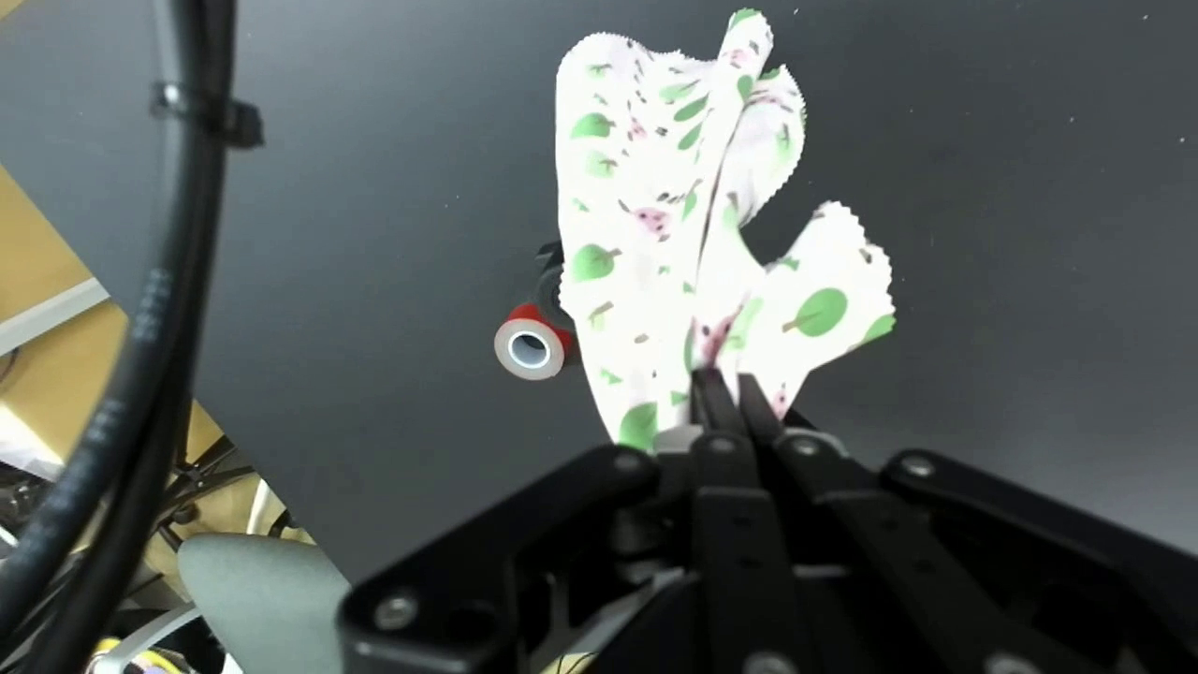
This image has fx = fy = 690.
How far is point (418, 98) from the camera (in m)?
0.443
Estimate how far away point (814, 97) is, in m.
0.395
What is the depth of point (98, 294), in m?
1.223
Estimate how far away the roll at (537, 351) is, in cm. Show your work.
Actual span ≈ 5.3 cm
Endpoints: (503, 323), (560, 369)
Span in pixels = √((560 − 503)² + (369 − 323)²) = 73 px
Depth = focal length × actual span / span in pixels = 690 × 5.3 / 73 = 50.1 cm
